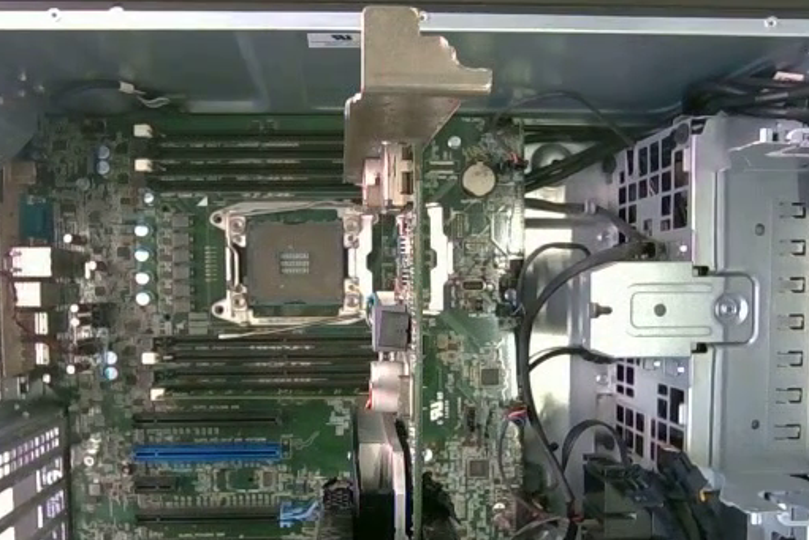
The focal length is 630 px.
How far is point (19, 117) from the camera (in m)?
0.314
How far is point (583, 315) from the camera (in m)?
0.322
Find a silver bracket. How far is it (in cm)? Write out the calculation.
Position in the image: (653, 308)
Endpoints: (589, 309), (752, 309)
Size in the image = 752 - 589 = 163 px
True size ≈ 8.5 cm
Distance = focal length · true size / size in the image = 630 · 8.5 / 163 = 32.9 cm
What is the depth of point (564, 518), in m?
0.355
